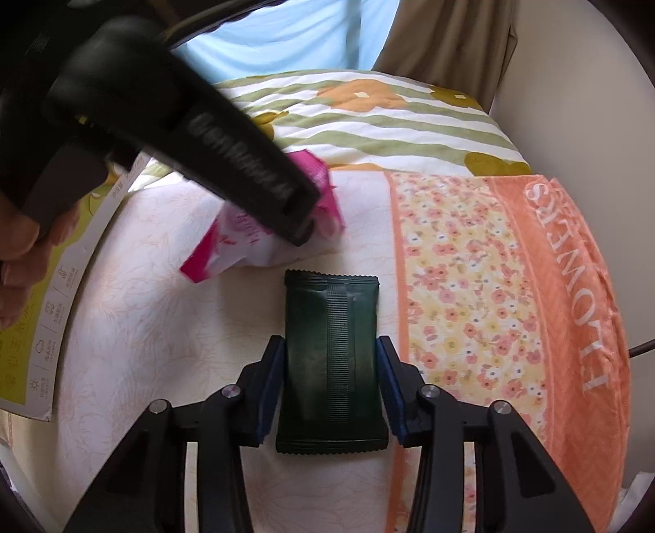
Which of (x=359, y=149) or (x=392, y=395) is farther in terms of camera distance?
(x=359, y=149)

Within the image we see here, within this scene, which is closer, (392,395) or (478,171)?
(392,395)

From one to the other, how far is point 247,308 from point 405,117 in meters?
0.660

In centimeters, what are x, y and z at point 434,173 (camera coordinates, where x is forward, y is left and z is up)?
(43.0, -21.1, 20.9)

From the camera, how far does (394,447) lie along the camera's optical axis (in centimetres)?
9.7

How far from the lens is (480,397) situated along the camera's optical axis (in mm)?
106

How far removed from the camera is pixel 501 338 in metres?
0.120

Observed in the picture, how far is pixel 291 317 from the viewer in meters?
0.118

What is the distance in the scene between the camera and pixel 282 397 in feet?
0.335

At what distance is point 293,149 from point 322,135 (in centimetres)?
7.9

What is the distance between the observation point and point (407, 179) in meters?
0.188

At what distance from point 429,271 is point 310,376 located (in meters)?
0.092

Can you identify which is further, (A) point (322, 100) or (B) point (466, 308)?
(A) point (322, 100)

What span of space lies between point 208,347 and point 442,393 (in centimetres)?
11.3

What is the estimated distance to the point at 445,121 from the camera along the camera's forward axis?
1.772 feet

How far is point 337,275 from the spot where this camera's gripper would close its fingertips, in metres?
0.039

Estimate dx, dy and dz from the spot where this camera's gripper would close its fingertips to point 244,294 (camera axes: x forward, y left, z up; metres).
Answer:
(0.005, 0.047, 0.028)

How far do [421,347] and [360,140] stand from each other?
1.624 ft

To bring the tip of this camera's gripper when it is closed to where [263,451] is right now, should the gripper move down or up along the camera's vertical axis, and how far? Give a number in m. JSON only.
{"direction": "down", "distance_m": 0.045}

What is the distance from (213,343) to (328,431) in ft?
0.242

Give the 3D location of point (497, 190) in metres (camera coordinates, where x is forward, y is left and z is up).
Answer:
(0.181, -0.156, 0.082)

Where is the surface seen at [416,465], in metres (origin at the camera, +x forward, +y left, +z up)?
(0.092, -0.043, -0.091)

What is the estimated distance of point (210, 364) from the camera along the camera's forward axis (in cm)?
11.5

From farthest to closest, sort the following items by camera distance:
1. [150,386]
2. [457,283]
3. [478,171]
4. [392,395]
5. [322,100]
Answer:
[322,100]
[478,171]
[457,283]
[150,386]
[392,395]

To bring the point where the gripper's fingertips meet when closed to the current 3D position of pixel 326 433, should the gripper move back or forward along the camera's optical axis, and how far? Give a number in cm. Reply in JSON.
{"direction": "back", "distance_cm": 3.4}

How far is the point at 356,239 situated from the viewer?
0.499 ft

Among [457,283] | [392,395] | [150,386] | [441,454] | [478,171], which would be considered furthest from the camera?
[478,171]
